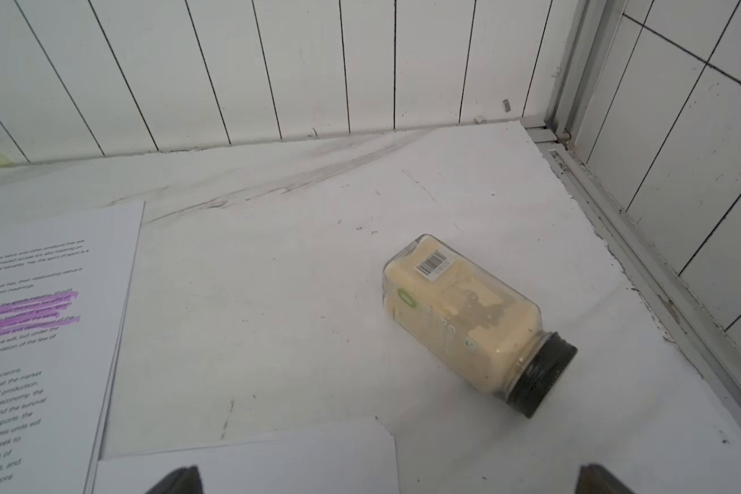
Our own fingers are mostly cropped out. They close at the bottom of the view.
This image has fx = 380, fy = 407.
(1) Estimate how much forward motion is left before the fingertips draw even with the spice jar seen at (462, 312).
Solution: Around 10.7cm
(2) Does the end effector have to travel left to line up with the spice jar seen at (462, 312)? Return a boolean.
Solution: False
